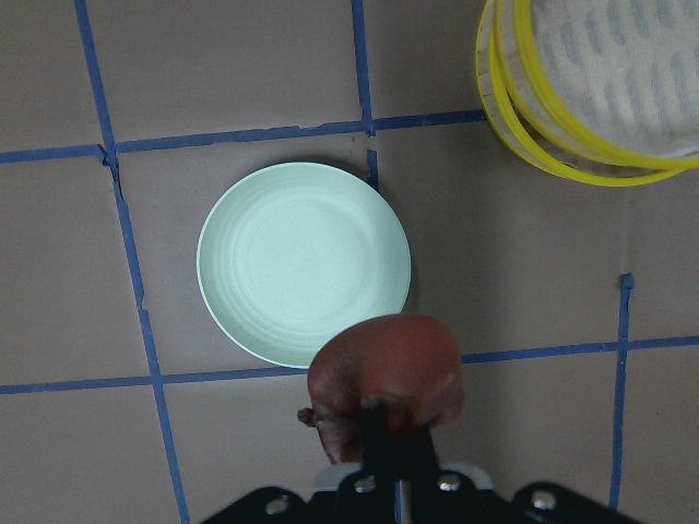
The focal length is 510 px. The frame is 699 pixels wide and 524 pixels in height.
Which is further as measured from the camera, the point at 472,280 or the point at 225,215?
the point at 472,280

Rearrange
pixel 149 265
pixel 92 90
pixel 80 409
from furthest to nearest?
pixel 80 409 → pixel 149 265 → pixel 92 90

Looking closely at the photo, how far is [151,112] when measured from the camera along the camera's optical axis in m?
0.46

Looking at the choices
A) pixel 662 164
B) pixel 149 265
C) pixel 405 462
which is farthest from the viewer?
pixel 149 265

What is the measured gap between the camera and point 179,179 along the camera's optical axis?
0.48 m

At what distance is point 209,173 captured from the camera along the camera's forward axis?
1.555 ft

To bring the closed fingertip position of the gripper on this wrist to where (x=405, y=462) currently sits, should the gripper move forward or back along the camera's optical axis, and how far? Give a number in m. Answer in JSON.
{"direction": "back", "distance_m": 0.029}

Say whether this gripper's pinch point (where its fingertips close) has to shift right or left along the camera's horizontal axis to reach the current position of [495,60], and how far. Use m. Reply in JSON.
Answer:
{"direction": "right", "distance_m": 0.097}

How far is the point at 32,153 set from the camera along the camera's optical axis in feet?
1.54

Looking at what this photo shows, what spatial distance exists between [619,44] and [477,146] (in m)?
0.14

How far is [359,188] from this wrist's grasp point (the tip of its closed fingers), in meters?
0.32

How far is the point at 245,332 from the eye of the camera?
0.49m

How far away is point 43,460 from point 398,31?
0.58m

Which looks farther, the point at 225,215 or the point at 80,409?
the point at 80,409

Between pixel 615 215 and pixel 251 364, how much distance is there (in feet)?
1.27

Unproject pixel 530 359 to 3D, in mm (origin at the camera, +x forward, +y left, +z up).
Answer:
(518, -182, -98)

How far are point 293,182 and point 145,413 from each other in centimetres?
29.8

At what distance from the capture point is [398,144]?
1.526 ft

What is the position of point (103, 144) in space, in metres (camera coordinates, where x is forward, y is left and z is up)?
(0.468, 0.230, 0.111)

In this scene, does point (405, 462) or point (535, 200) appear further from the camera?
point (535, 200)

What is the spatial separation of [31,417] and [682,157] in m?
0.66

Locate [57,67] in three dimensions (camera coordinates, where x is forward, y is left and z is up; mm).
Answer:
(451, 263, 176)

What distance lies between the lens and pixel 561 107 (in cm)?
34.3

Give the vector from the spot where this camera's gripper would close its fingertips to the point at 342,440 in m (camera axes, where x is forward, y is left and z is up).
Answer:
(0.005, 0.016, 0.000)

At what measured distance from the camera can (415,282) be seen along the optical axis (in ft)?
1.64

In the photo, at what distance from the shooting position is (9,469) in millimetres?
562

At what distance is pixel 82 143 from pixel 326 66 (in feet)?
0.77
